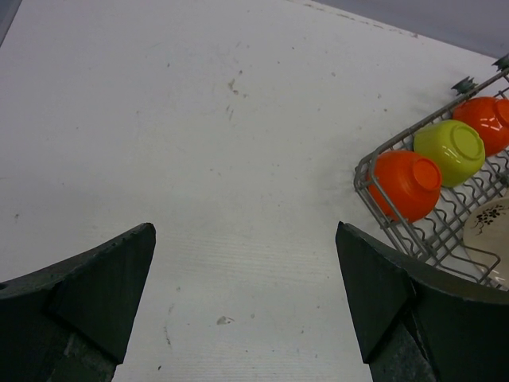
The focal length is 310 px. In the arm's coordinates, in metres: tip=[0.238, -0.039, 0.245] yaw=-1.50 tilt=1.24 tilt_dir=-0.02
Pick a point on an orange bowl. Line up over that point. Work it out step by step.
Orange bowl: at (407, 175)
Where the gripper would land: (198, 287)
Gap right in the image ≈ 0.263 m
Gap up in the image ≈ 0.145 m
Image right, in the arm's axes = (cos(yaw), sin(yaw)) = (cos(-1.50), sin(-1.50)) = (0.071, -0.997)
Image up, in the arm's axes = (-sin(yaw), cos(yaw)) = (0.997, 0.071)
Move = gap right * image right + gap up * image up = 0.263 * (0.071, -0.997) + 0.145 * (0.997, 0.071) = (0.163, -0.252) m
Goal = tip + move = (0.238, -0.039) + (0.163, -0.252) = (0.401, -0.291) m
Length of the move = sqrt(0.163^2 + (-0.252)^2) = 0.300 m
Already lined up (within 0.02 m)? 0.300 >= 0.02, so no
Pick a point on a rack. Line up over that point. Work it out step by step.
Rack: at (432, 239)
Where the gripper would land: (198, 287)
Gap right in the image ≈ 0.341 m
Gap up in the image ≈ 0.075 m
Image right, in the arm's axes = (cos(yaw), sin(yaw)) = (cos(-1.50), sin(-1.50)) = (0.071, -0.997)
Image up, in the arm's axes = (-sin(yaw), cos(yaw)) = (0.997, 0.071)
Move = gap right * image right + gap up * image up = 0.341 * (0.071, -0.997) + 0.075 * (0.997, 0.071) = (0.099, -0.335) m
Goal = tip + move = (0.238, -0.039) + (0.099, -0.335) = (0.337, -0.374) m
Length of the move = sqrt(0.099^2 + (-0.335)^2) = 0.349 m
Already lined up (within 0.02 m)? 0.349 >= 0.02, so no
